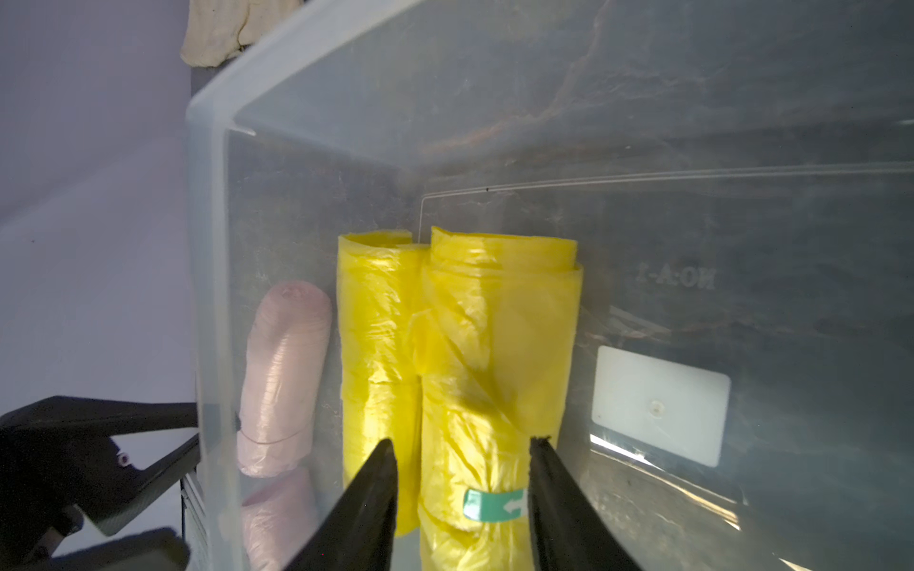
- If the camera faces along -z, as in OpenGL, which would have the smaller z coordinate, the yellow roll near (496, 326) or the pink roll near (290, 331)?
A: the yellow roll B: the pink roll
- B
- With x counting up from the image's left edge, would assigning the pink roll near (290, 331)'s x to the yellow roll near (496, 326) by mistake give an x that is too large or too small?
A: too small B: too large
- A
